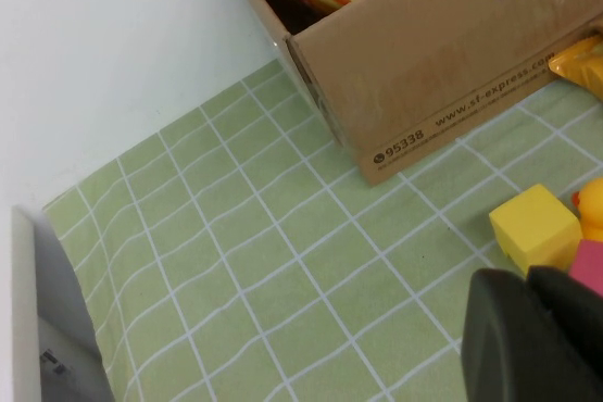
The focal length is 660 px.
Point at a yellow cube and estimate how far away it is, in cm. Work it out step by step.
Pixel: (538, 230)
Edges: (507, 254), (570, 212)
Size in the image = √((570 - 507)² + (254 - 212)²) = 76 px
Actual size ≈ 4.6 cm
Depth = focal length · actual size / size in the image = 660 · 4.6 / 76 = 39.9 cm
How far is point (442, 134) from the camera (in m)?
0.478
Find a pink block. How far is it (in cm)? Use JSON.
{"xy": [591, 268], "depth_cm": 34.6}
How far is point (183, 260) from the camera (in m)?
0.526
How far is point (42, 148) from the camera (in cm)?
62.7
